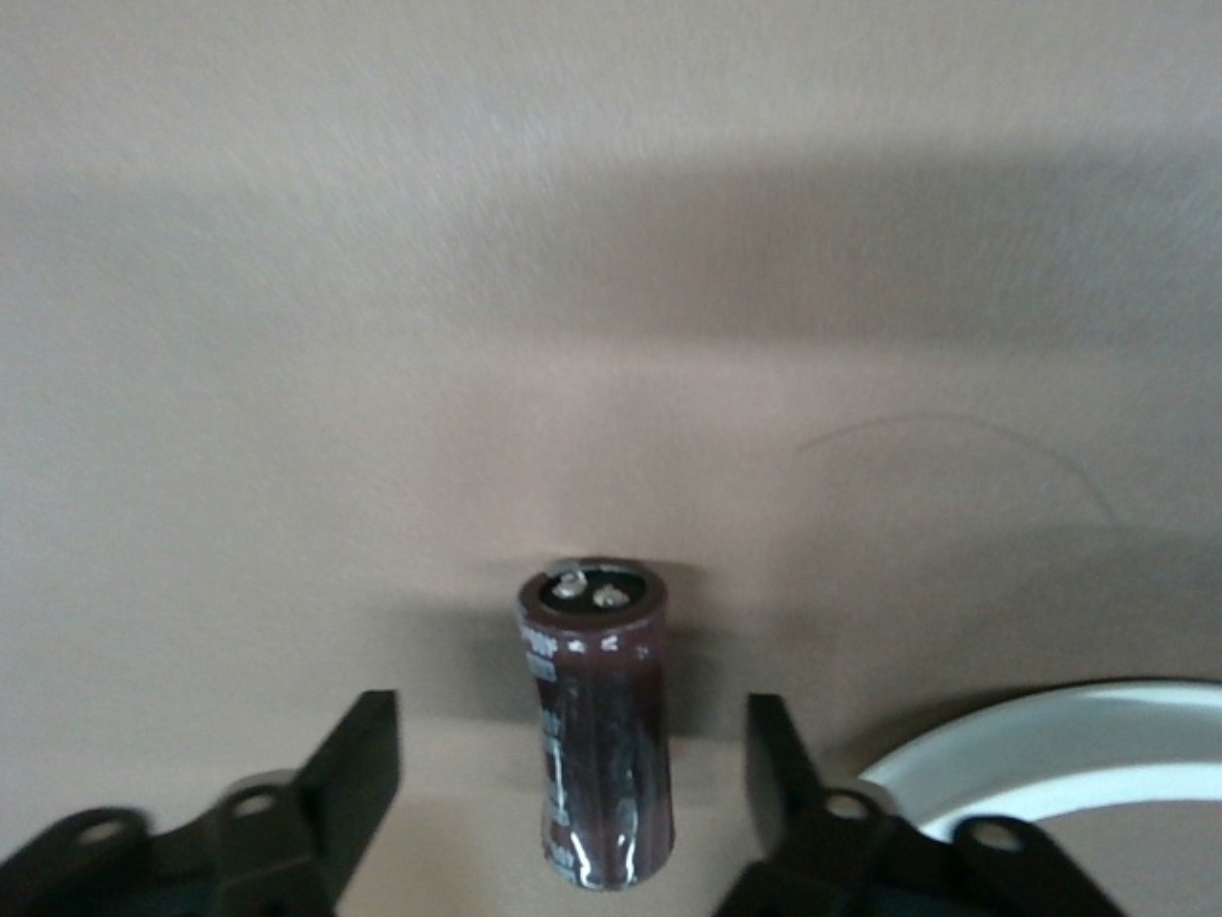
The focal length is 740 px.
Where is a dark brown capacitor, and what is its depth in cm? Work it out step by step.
Location: (598, 719)
Edge pixels: (541, 726), (665, 721)
Size in the image = sqrt((665 - 541)^2 + (726 - 721)^2) = 124 px
True size: about 2.5 cm
Depth = focal length * true size / size in the image = 740 * 2.5 / 124 = 14.9 cm
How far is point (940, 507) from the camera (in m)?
0.145
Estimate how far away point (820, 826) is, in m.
0.106
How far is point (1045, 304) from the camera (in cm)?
13.1
